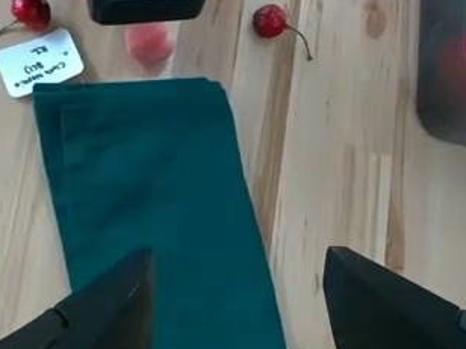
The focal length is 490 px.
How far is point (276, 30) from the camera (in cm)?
35.3
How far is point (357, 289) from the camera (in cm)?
8.8
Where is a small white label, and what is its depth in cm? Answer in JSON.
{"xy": [41, 61], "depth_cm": 31.6}
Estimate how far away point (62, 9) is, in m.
0.33
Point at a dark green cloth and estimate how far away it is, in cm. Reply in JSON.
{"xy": [142, 160], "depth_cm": 31.3}
